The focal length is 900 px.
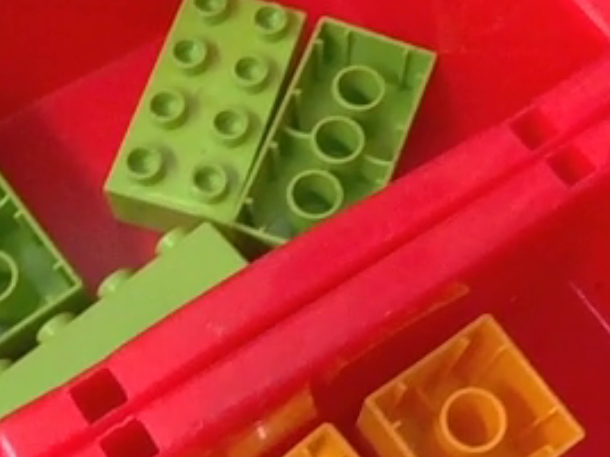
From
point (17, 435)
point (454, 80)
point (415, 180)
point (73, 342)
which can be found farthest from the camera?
point (454, 80)

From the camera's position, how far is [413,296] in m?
0.148

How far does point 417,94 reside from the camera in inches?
8.93

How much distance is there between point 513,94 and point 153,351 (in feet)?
0.349

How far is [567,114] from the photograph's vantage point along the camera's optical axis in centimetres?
16.3

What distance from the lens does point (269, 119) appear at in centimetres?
23.0

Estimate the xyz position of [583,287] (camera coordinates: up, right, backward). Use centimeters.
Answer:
(-1.5, 7.1, -22.2)

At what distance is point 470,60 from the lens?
0.213 meters

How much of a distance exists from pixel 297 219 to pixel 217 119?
0.109 ft

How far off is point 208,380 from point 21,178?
0.120 m

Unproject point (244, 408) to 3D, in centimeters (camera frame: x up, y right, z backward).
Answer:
(-2.8, -0.9, -14.0)

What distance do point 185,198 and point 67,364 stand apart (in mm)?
50

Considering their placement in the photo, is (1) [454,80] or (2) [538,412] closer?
(2) [538,412]

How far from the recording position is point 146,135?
22.5cm

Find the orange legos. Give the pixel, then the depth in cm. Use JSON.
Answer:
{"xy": [472, 421], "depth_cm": 18.1}

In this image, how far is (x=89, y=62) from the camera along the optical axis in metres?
0.249

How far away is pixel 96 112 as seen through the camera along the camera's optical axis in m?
0.249

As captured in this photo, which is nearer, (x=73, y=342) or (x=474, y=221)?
(x=474, y=221)
